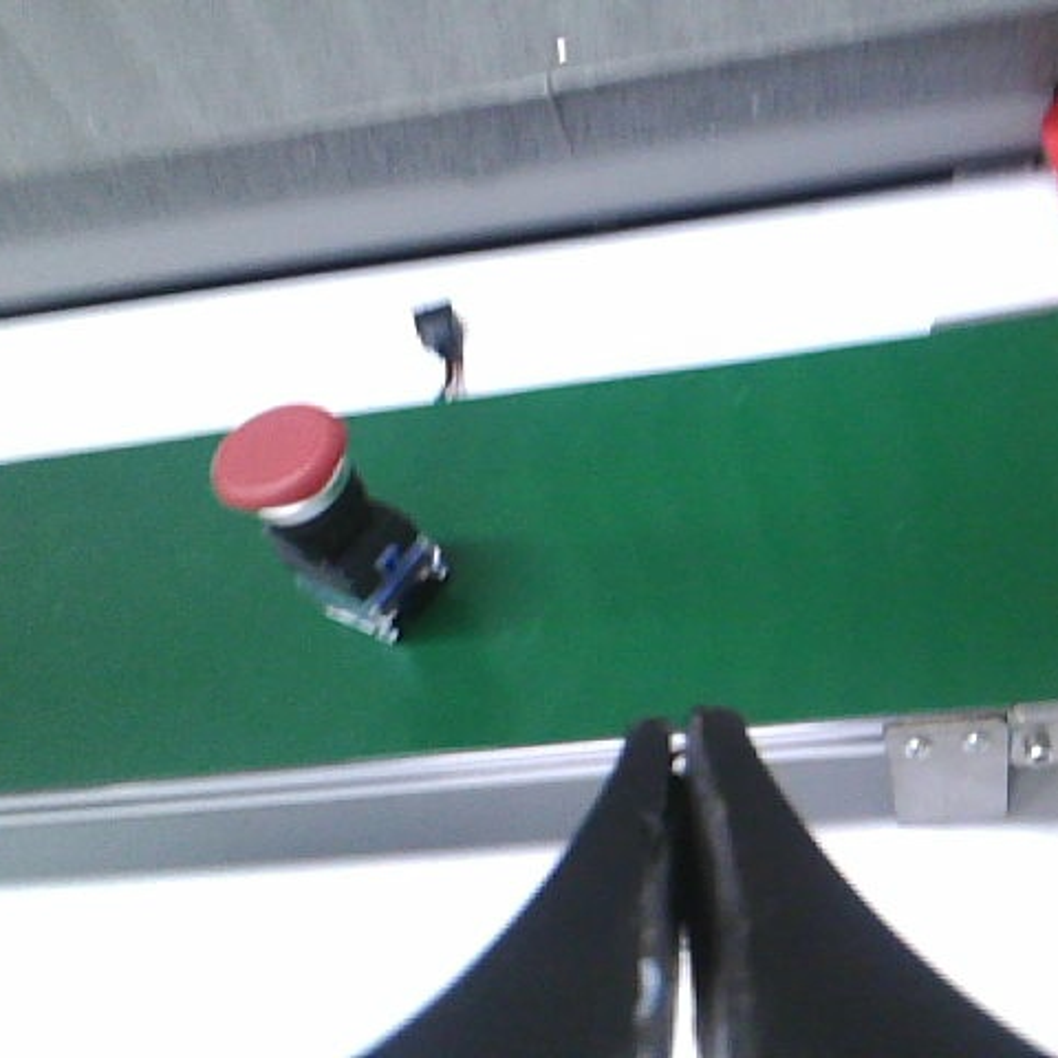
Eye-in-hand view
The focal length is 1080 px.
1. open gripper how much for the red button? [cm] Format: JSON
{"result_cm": 3.6}
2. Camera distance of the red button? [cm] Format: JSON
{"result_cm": 29.4}
